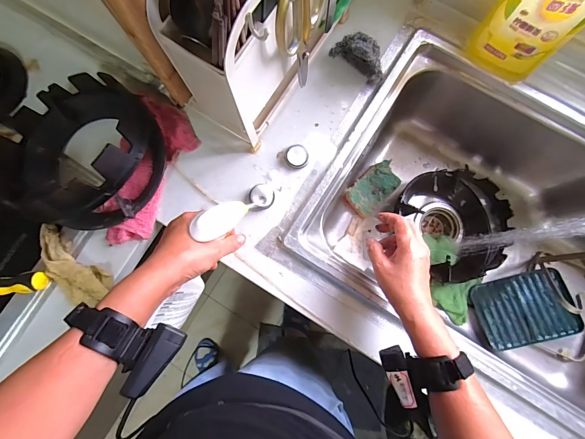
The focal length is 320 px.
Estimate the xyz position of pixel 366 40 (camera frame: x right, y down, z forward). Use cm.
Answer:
(11.7, -28.4, 51.1)

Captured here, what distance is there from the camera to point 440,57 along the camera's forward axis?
1.834 ft

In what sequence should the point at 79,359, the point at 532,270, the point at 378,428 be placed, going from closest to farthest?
the point at 79,359 < the point at 532,270 < the point at 378,428

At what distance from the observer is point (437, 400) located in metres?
0.366

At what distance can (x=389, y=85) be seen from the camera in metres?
0.546

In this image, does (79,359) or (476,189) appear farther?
(476,189)

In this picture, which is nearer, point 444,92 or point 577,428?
point 577,428

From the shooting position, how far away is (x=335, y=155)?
0.536 m

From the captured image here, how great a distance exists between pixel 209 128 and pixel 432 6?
1.464 feet

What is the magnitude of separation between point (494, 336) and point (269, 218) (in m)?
0.519

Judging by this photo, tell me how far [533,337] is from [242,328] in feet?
3.129

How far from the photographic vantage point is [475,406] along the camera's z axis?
34.2 cm

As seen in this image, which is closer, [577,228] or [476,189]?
[577,228]

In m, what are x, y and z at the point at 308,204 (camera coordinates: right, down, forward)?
(0.026, -0.024, 0.520)

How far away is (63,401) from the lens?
10.19 inches

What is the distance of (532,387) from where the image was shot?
47.7cm

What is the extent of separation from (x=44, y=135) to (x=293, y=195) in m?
0.418

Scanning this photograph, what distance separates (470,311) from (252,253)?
480mm

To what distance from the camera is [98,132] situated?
55.3 cm

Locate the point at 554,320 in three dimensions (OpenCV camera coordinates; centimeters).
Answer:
(51.7, 19.8, 63.5)

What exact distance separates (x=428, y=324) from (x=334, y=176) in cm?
26.1

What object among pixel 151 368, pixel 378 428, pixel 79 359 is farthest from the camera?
pixel 378 428

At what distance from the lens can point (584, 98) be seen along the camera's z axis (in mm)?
535
